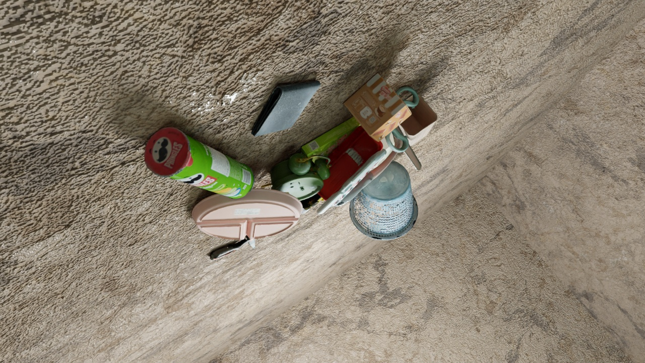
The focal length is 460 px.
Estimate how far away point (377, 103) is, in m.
0.92
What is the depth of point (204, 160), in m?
0.72
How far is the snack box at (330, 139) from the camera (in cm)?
105.5
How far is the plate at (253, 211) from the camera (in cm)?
96.7
